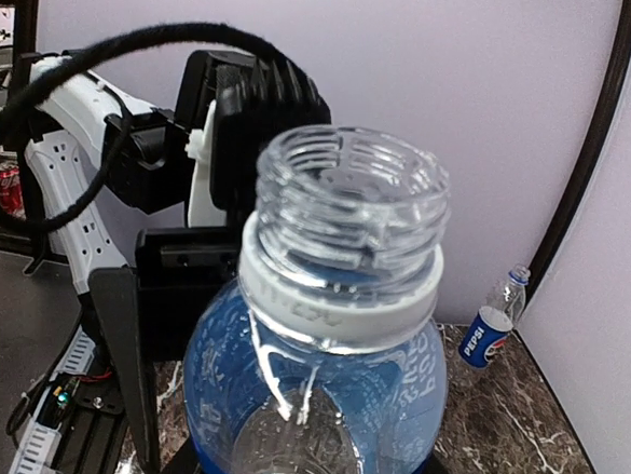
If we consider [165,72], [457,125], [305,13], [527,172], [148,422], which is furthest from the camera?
[527,172]

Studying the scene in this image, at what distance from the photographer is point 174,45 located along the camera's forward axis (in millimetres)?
474

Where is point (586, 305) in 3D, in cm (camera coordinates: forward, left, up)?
(55.8, -50.9, -12.5)

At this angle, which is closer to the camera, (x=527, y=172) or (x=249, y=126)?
(x=249, y=126)

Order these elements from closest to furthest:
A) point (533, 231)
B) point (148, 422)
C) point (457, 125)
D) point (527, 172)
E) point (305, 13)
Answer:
point (148, 422) → point (305, 13) → point (457, 125) → point (527, 172) → point (533, 231)

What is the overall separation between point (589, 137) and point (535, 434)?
547mm

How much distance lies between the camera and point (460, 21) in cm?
47.3

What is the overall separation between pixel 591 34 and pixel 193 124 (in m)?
0.70

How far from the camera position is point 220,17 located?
457 mm

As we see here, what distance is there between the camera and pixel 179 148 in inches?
9.21

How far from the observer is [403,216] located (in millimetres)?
60

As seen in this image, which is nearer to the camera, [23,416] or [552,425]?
[23,416]

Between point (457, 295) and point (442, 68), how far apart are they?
17.88 inches

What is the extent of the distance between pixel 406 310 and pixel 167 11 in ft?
1.85

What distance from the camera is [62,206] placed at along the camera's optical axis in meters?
0.35

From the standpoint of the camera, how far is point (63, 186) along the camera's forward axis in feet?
1.16

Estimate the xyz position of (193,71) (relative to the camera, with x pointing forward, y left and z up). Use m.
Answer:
(0.205, 0.075, 0.103)

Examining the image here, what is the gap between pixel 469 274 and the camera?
2.328 ft

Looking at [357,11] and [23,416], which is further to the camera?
[357,11]

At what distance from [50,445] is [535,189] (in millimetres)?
873

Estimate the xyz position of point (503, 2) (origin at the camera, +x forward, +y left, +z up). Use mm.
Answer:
(456, -302, 372)

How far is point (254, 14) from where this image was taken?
458 mm

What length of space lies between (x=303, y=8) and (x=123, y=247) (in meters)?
0.52
